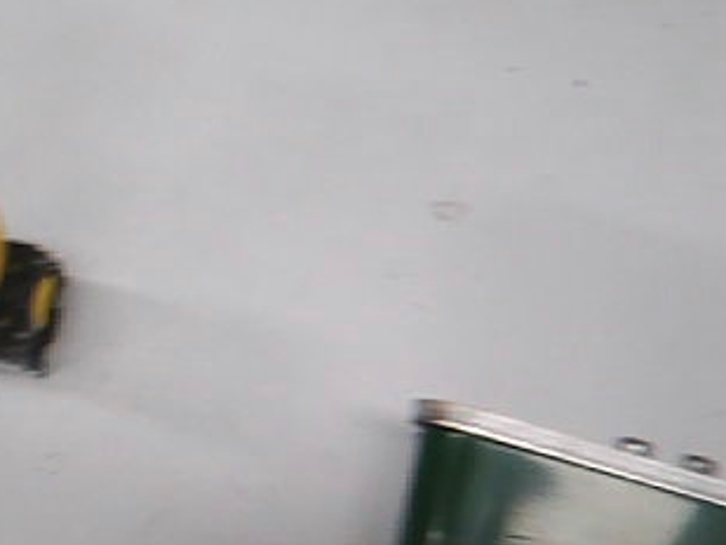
- Depth estimate for pixel (668, 48), please. In inches, please. Use a full sentence.
- From the lens, pixel (668, 48) is about 13.2 inches away.
- Depth estimate for pixel (191, 292), please. In inches, please. Use a full sentence.
- From the lens, pixel (191, 292) is about 12.1 inches away.
- Depth estimate for pixel (83, 468), please. In inches, please. Use a full sentence.
- From the lens, pixel (83, 468) is about 11.6 inches away.
- Depth estimate for pixel (85, 200), please. In inches, please. Use a full sentence.
- From the lens, pixel (85, 200) is about 12.3 inches away.
- Depth estimate for pixel (313, 179), please. In inches, please. Use a full sentence.
- From the lens, pixel (313, 179) is about 12.5 inches away.
- Depth estimate for pixel (50, 92), please. In inches, please. Use a full sentence.
- From the lens, pixel (50, 92) is about 12.6 inches away.
